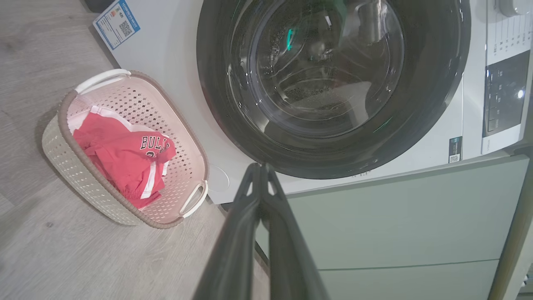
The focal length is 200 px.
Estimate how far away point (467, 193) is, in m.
0.502
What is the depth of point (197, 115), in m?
0.533
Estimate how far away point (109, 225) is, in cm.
43.5
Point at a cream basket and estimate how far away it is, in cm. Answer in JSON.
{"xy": [121, 90], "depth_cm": 42.9}
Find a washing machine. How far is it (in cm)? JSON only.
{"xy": [348, 91], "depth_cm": 43.3}
